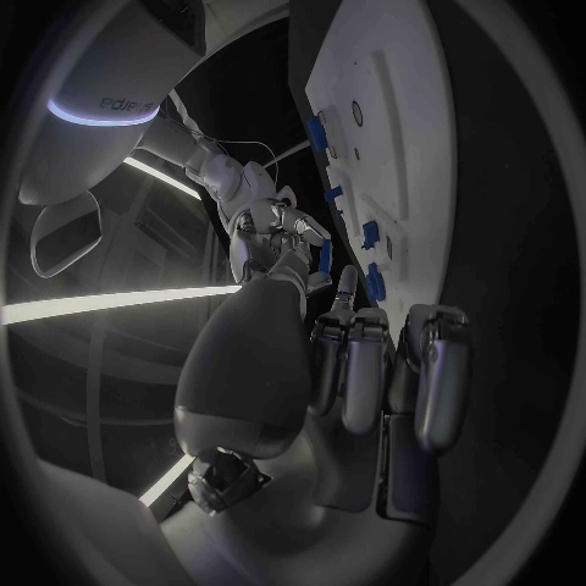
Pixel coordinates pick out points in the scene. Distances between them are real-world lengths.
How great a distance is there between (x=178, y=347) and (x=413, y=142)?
237.5 centimetres

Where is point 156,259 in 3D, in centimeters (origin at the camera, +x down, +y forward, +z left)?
(-35.7, 168.4, 178.3)

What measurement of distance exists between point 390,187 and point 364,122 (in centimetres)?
5.6

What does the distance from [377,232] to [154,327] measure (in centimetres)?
223.5

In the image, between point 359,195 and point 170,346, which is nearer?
point 359,195

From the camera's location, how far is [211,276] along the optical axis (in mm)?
2307

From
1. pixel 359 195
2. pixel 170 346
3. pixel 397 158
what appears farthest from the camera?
pixel 170 346

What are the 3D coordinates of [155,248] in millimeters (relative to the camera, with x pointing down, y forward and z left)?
(-474, 1676, 1812)

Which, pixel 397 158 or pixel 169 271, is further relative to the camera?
pixel 169 271

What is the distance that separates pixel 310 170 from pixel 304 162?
0.07m

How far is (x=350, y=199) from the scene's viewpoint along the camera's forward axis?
0.29 meters

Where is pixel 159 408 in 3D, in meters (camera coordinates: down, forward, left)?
(0.862, 1.104, 1.278)

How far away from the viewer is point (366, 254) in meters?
0.33

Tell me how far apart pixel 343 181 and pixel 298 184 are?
1.07 m

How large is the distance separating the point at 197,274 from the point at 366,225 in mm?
2617

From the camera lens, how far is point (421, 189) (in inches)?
3.54

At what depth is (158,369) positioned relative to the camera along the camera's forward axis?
1270 millimetres

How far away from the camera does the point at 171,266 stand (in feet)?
6.21

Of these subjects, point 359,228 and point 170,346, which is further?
point 170,346

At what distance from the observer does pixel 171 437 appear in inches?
40.03

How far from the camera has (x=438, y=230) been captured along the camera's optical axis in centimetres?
8.6

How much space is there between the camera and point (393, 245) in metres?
0.16

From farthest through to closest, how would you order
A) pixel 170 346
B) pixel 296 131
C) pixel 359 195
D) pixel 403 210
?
1. pixel 170 346
2. pixel 296 131
3. pixel 359 195
4. pixel 403 210
